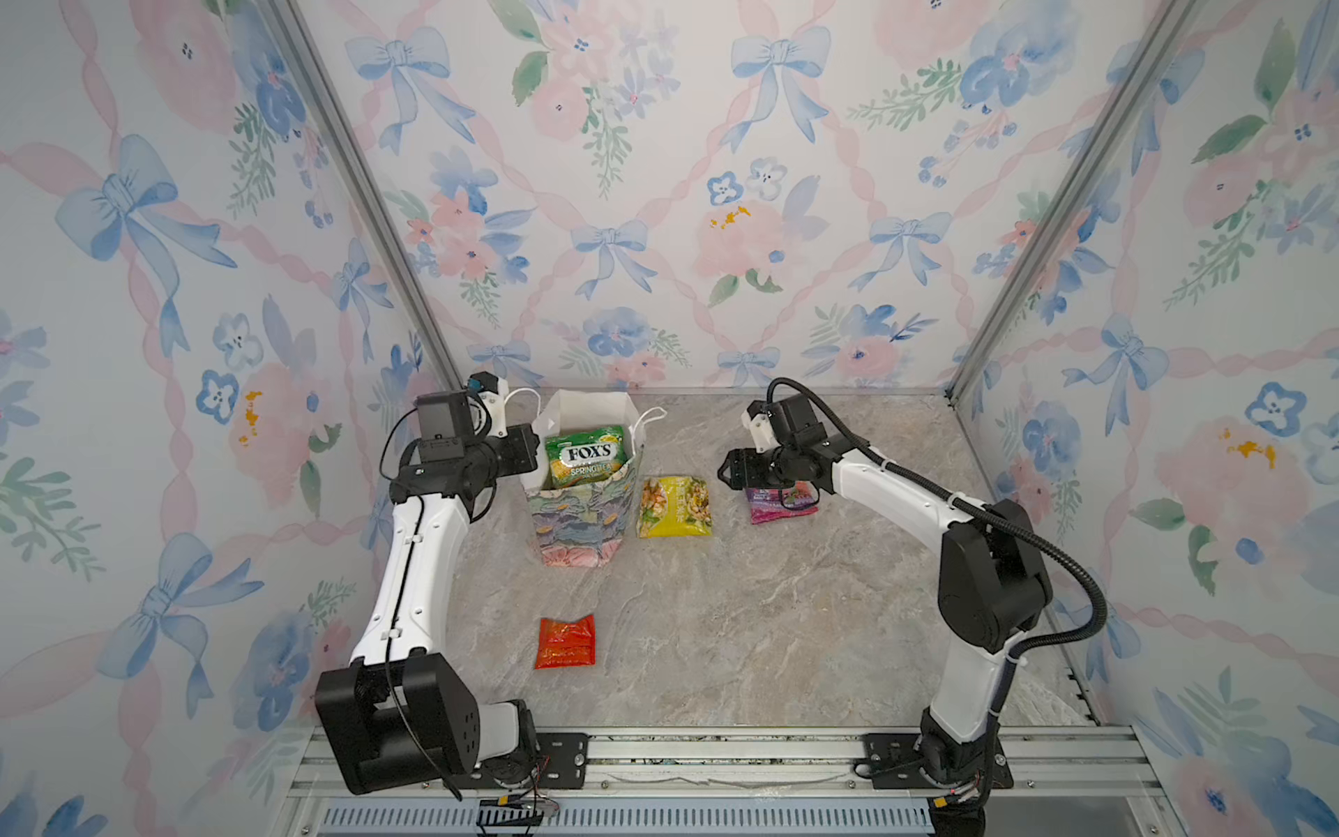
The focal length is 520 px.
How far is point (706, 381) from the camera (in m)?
1.26
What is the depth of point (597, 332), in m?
1.15
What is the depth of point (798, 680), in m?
0.83
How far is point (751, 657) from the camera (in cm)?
85.3
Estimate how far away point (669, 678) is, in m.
0.83
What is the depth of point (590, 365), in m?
1.22
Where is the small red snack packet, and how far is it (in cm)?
(560, 644), 84.7 cm
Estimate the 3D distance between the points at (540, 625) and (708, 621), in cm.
28.5
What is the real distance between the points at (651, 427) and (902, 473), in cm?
65.3
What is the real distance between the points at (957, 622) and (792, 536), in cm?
46.4
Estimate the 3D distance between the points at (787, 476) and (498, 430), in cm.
42.6
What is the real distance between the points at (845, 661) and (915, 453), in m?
0.49
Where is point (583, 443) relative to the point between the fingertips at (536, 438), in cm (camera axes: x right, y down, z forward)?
6.5, 0.7, 5.0
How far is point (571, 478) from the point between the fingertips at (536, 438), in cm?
8.6
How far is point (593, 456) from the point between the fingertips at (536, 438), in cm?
9.9
